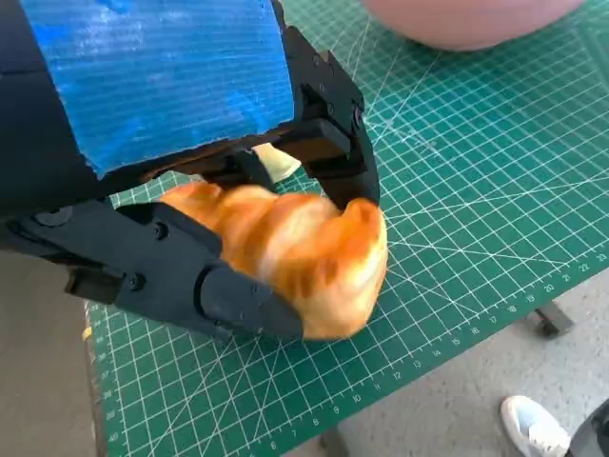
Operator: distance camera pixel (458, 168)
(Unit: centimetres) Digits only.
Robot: 20.9
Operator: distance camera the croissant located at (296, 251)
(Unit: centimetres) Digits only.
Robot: 13.2
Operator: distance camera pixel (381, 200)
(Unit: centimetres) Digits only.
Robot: 20.7
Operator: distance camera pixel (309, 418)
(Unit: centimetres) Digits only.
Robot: 15.5
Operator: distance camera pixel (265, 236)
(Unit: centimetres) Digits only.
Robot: 13.0
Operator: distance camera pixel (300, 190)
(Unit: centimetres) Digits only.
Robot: 22.1
